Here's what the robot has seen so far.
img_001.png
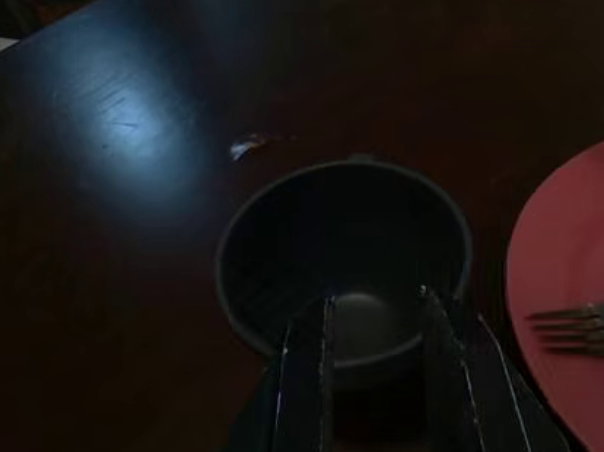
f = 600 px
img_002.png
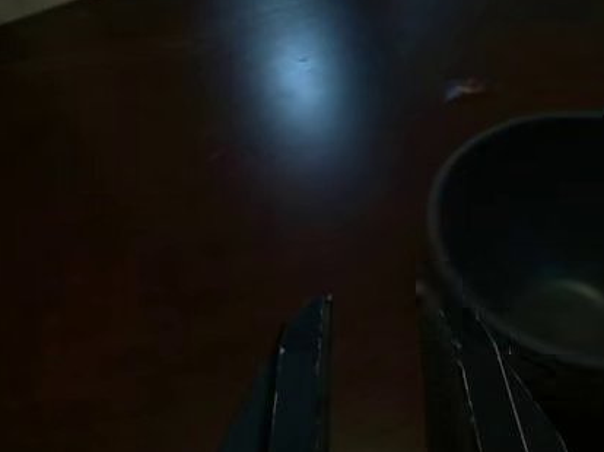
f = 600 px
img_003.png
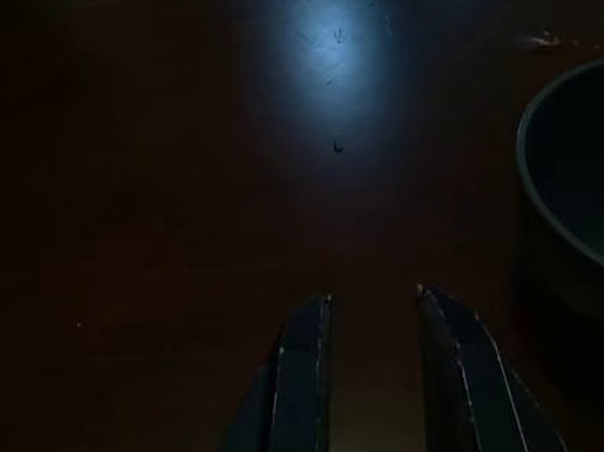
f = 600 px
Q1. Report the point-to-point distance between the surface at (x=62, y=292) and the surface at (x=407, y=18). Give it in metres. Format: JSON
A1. {"estimate_m": 0.246}

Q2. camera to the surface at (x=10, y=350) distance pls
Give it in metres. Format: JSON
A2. {"estimate_m": 0.238}

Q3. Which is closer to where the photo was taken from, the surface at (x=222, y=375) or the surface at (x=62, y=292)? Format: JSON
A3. {"estimate": "surface at (x=222, y=375)"}

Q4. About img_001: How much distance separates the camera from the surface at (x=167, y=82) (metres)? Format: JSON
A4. {"estimate_m": 0.453}

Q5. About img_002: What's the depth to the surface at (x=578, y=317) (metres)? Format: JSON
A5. {"estimate_m": 0.218}

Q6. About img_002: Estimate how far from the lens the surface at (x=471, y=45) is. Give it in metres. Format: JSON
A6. {"estimate_m": 0.364}

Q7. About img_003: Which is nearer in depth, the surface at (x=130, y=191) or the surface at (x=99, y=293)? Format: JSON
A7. {"estimate": "surface at (x=99, y=293)"}

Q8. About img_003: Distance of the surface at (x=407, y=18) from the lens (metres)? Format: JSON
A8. {"estimate_m": 0.354}

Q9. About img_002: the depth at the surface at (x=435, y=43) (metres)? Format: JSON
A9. {"estimate_m": 0.373}

